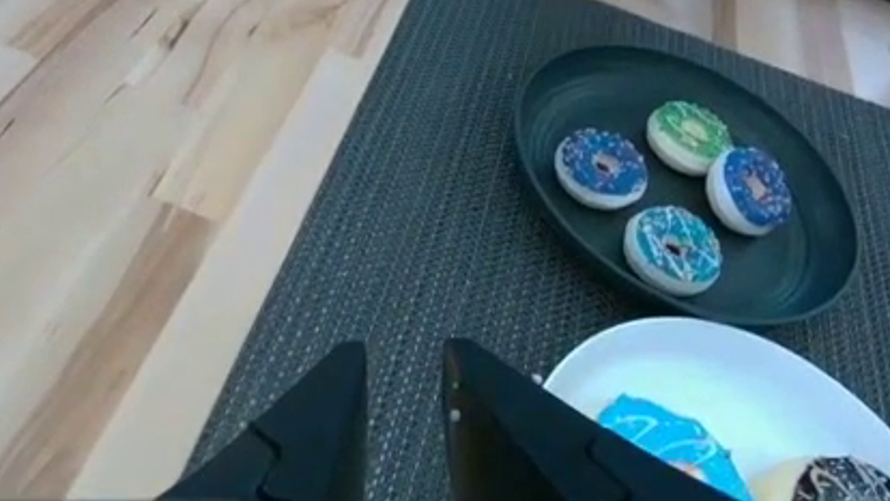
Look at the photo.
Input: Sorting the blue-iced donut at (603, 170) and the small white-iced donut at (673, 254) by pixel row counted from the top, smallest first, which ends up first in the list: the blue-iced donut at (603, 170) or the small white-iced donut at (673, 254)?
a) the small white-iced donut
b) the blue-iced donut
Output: b
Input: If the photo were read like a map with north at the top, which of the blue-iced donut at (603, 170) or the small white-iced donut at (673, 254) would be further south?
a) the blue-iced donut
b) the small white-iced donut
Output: b
